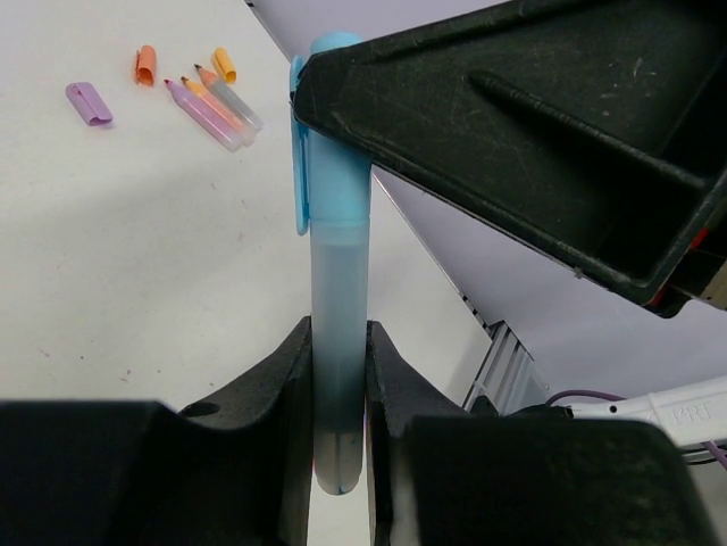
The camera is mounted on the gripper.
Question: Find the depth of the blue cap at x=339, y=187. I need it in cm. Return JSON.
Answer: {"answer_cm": 10.0}

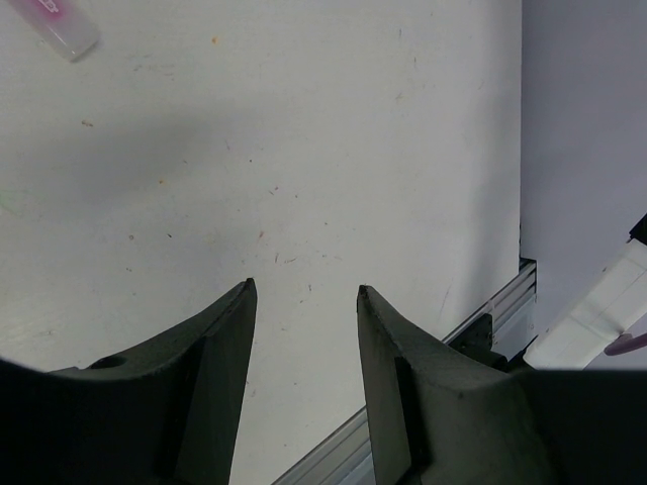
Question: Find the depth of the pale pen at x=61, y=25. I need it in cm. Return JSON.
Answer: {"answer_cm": 22.2}

